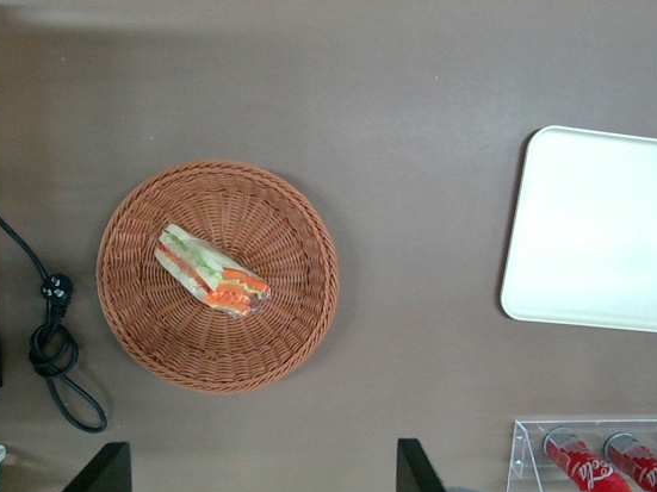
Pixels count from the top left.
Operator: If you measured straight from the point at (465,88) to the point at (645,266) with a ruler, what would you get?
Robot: 35.7 cm
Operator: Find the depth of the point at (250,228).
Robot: 59.7 cm
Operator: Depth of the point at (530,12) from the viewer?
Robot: 59.7 cm
